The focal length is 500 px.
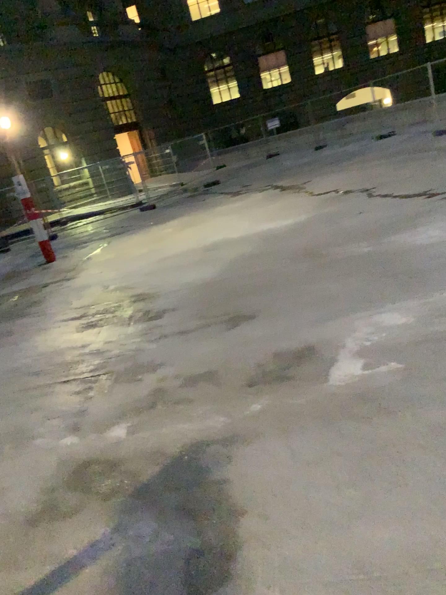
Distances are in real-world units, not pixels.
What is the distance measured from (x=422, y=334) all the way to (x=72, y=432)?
240 cm

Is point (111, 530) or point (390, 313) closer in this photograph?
point (111, 530)

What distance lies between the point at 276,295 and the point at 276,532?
300 cm

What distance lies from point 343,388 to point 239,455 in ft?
2.54

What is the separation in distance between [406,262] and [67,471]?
3.51 meters

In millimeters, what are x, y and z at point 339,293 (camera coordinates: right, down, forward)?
(1054, 17, 4449)

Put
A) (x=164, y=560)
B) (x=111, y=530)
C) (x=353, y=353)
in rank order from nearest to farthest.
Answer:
(x=164, y=560)
(x=111, y=530)
(x=353, y=353)

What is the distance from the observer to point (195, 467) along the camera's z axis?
2549mm

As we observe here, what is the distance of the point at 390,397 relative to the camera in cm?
269

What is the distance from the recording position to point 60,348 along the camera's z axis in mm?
4930

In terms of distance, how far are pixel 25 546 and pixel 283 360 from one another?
6.28 feet

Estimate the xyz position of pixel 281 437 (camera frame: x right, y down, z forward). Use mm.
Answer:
(312, 767, 2604)

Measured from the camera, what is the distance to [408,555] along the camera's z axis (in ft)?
5.72

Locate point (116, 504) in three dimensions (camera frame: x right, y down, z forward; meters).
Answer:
(-0.52, 1.04, 2.42)

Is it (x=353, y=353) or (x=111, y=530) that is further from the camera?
(x=353, y=353)

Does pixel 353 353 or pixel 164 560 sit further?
pixel 353 353

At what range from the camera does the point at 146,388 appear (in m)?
3.60

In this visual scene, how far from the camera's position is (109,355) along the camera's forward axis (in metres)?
4.43

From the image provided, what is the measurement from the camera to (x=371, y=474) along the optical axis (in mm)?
2168

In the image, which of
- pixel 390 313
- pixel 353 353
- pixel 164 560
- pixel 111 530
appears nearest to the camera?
pixel 164 560

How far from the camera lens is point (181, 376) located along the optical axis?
3641 millimetres

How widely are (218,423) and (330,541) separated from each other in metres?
1.11

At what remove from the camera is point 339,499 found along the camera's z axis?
207 cm
